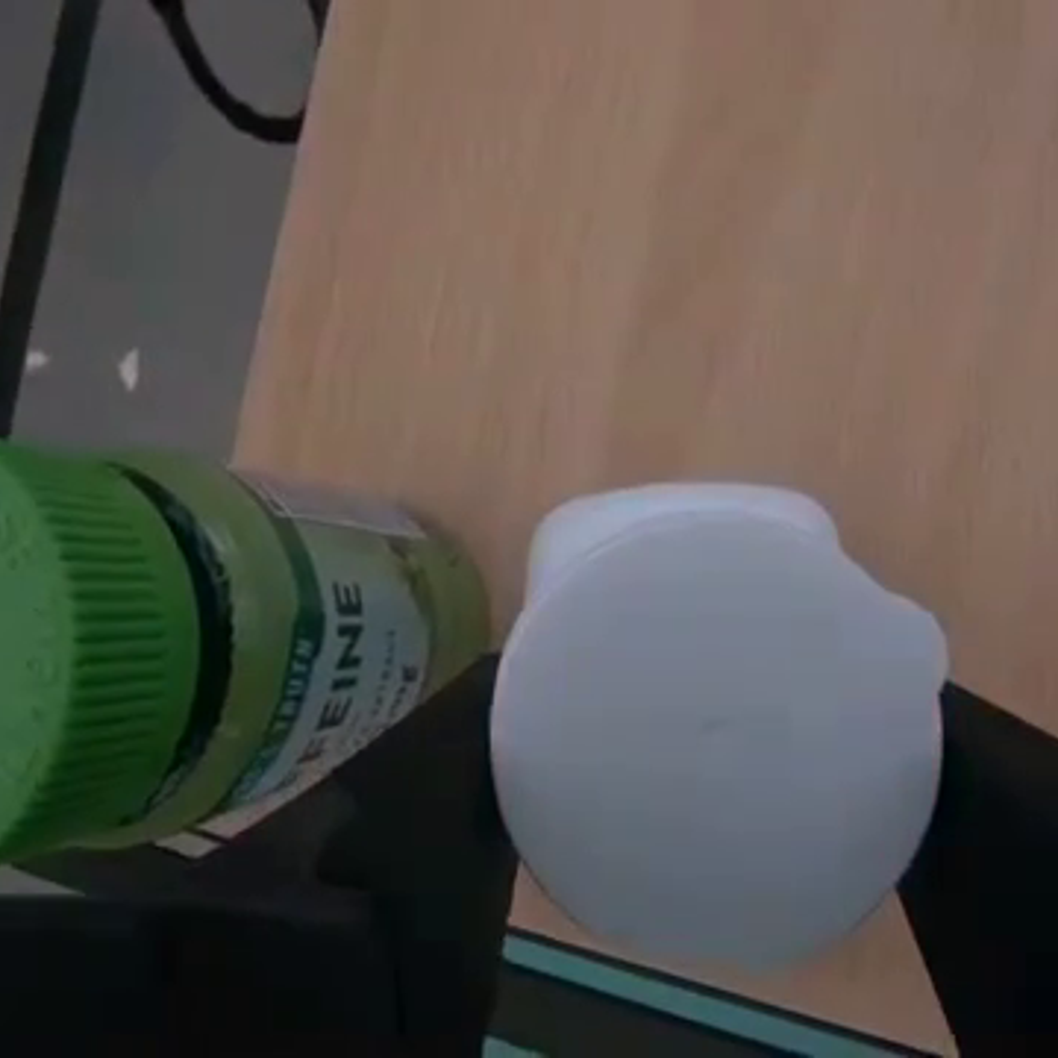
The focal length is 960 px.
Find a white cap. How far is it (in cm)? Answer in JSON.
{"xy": [715, 718], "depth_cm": 8.5}
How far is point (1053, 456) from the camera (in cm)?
15.8
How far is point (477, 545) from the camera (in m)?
0.183
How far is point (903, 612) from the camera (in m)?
0.085
